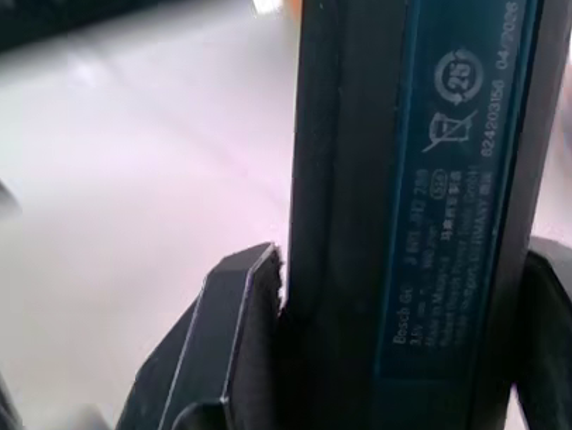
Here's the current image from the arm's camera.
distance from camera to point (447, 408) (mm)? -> 75 mm
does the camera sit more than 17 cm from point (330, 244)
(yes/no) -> no
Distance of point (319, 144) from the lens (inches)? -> 2.8 in
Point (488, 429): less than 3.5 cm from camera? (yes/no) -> no
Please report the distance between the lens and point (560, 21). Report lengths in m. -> 0.062 m
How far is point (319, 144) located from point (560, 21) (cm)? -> 3.2 cm
